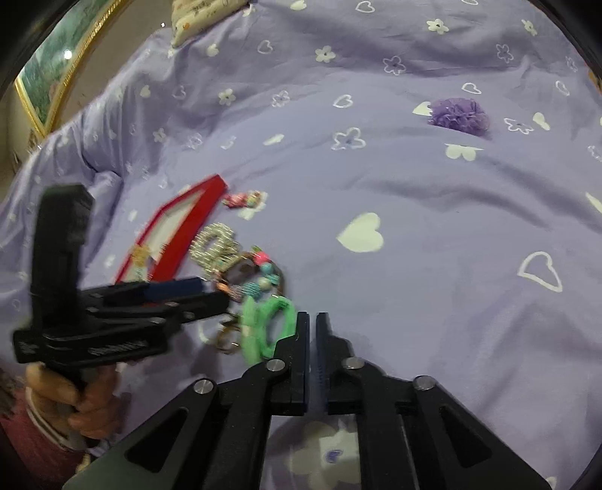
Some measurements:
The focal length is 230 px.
The spot at pixel [273, 291] is how far from the spot at pixel [361, 364] in cm?

My estimate is 10.9 cm.

Is the spot at pixel [113, 185] farther from the camera than the spot at pixel [145, 415], or is it the other way around?

Looks like the spot at pixel [113, 185].

Depth-wise, the spot at pixel [391, 334] or the spot at pixel [373, 72]: which comes first?

The spot at pixel [391, 334], I think.

Distance from the spot at pixel [373, 72] to the spot at pixel [145, 415] in cm?

Estimated: 59.0 cm.

How far off is the spot at pixel [361, 364] from whoever took this picture in cm?

I'd say 8.0 cm.

Using depth, how far is the spot at pixel [271, 145] from the spot at pixel [391, 334] in cm?

It's about 32.9 cm.

depth from camera for the spot at pixel [271, 145]
Measure in cm.

That's 33.7 cm.

Determine whether the spot at pixel [273, 291] is positioned at a distance of less than 10 cm from the camera. Reply YES or NO.

NO

